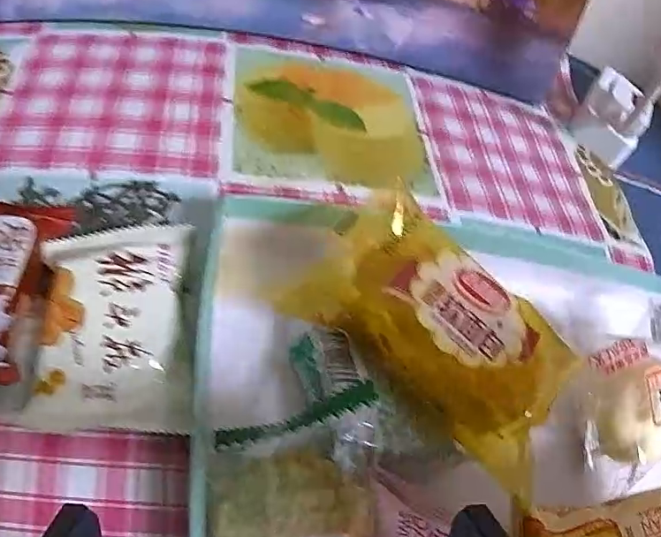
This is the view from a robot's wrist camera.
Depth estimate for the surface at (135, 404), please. 18.1 centimeters
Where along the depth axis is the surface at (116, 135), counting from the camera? 26.2 centimeters
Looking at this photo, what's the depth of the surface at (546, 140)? 37.5 centimeters
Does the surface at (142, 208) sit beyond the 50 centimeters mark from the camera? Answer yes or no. no
